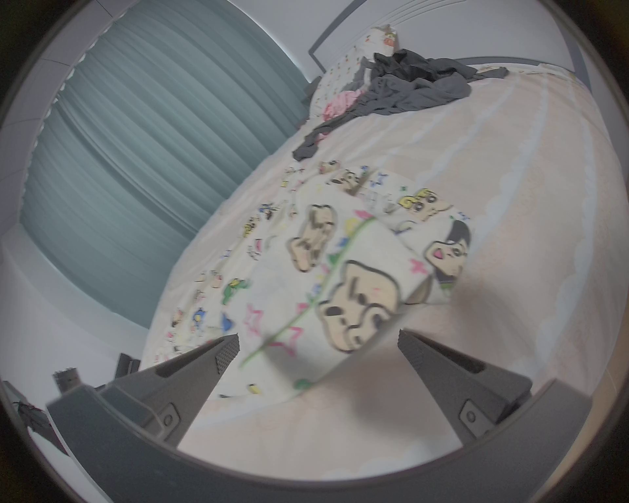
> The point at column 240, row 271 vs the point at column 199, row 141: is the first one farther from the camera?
No.
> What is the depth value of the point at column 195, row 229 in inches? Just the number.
53.7
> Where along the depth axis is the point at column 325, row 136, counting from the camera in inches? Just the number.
18.8
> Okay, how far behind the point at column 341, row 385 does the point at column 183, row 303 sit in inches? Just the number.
9.3
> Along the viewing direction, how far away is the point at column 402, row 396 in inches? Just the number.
2.5
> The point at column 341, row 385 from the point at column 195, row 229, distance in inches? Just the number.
67.8
